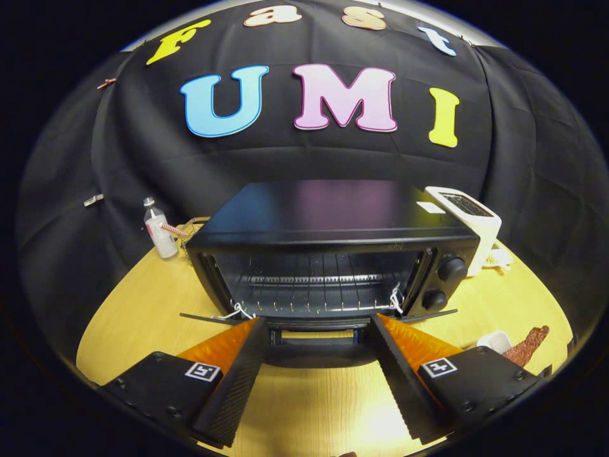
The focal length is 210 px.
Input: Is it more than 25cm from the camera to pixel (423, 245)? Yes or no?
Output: No.
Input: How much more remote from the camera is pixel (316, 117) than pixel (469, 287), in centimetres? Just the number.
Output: 26.9
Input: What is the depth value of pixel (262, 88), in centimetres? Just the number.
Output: 51.8
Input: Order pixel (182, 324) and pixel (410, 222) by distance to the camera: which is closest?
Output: pixel (410, 222)
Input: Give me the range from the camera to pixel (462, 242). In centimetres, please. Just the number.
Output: 17.4
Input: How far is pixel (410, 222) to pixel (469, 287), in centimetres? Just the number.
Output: 28.4
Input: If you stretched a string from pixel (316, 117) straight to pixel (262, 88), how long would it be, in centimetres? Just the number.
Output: 21.7
